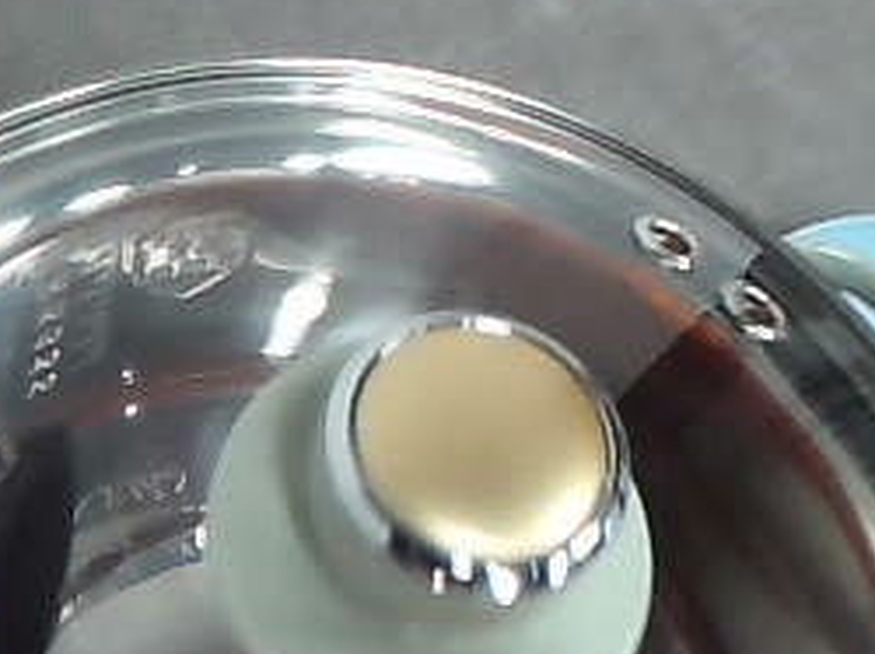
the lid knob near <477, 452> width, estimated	4.3 cm.
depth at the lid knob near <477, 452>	22.9 cm.
